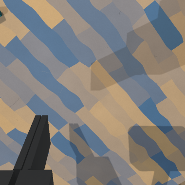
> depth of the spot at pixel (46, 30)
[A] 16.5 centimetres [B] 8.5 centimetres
[A]
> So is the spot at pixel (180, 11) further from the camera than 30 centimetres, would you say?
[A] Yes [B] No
[B]
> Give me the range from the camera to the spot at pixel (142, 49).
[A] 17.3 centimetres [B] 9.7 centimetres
[A]
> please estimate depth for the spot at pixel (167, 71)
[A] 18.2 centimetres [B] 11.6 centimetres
[A]
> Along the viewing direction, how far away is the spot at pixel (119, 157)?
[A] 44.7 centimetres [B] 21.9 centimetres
[B]
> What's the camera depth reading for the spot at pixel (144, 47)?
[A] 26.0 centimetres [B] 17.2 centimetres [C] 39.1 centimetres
[B]
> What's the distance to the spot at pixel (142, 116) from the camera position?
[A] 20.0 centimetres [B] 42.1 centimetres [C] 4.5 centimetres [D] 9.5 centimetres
[A]
